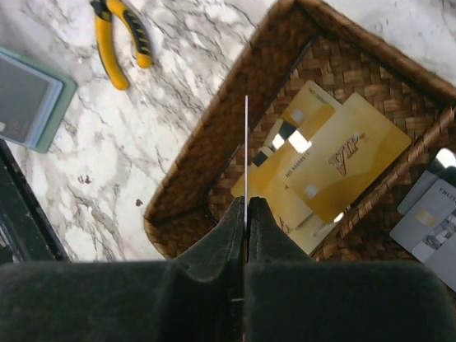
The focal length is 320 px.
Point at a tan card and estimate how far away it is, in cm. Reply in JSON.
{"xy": [359, 142], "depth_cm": 23.5}
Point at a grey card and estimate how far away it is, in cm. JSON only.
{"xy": [441, 199], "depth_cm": 22.1}
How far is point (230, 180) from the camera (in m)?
0.284
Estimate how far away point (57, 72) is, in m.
0.354
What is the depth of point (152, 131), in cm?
31.9
